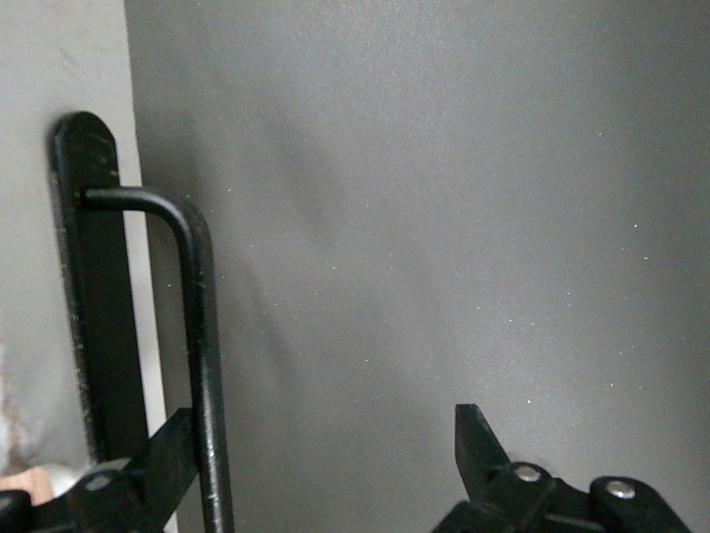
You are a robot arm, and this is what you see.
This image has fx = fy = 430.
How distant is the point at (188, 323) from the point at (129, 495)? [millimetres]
49 millimetres
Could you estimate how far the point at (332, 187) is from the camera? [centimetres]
27.2 centimetres
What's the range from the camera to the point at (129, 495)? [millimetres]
101 millimetres
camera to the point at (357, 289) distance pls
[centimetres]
28.5 centimetres
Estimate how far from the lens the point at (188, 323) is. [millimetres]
133 millimetres
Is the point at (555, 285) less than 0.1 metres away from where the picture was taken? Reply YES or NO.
NO
